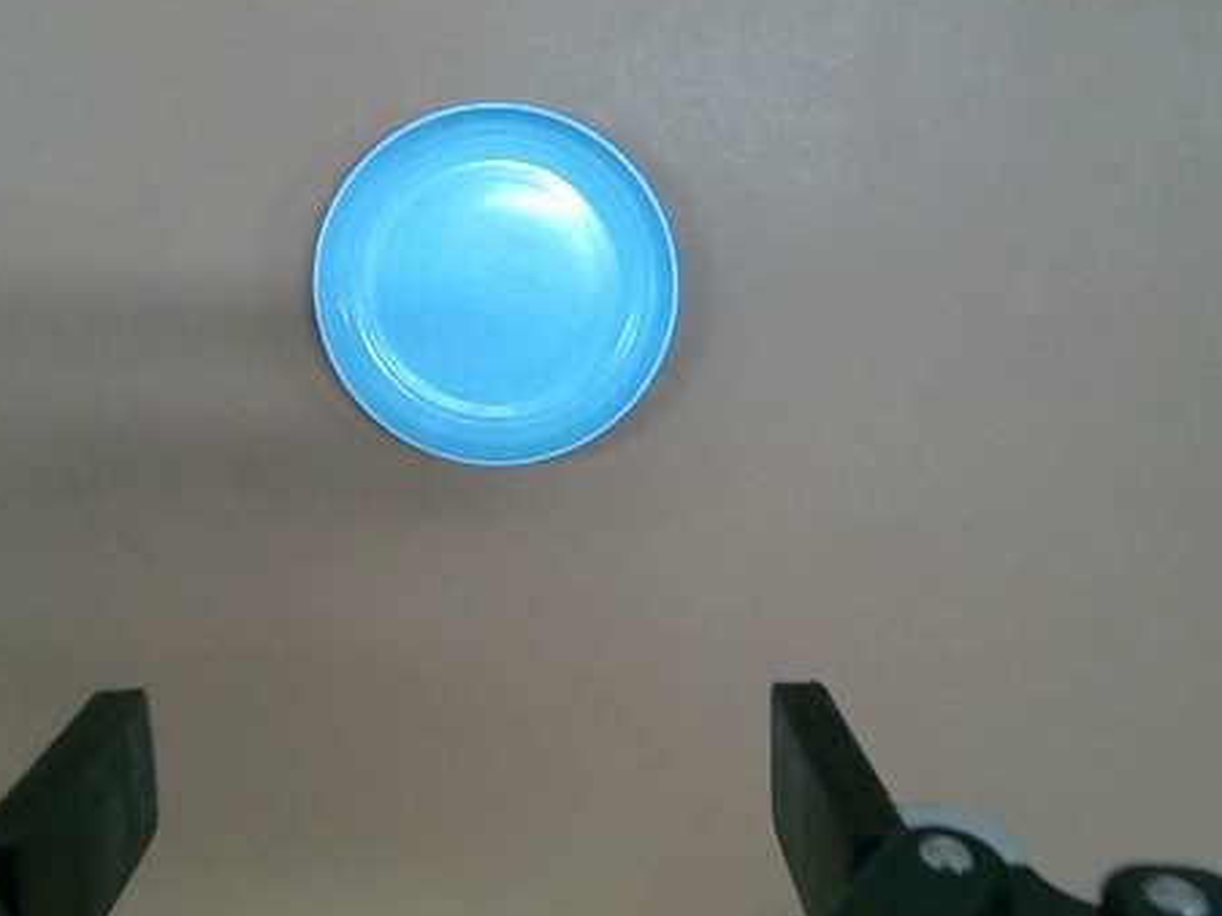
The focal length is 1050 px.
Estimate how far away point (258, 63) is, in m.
0.573
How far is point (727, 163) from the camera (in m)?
0.579
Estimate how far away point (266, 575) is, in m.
0.615
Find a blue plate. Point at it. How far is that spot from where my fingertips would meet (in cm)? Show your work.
Where the fingertips would meet: at (465, 700), depth: about 16.4 cm
Blue plate: at (497, 285), depth: about 58.5 cm
Ahead = object depth - fingertip depth = 58.5 - 16.4 = 42.1 cm
Right of the fingertips: about -1.0 cm
Down from the fingertips: about -7.8 cm
Distance = sqrt(ahead^2 + right^2 + down^2) = sqrt(42.1^2 + (-1.0)^2 + (-7.8)^2) = 42.8 cm
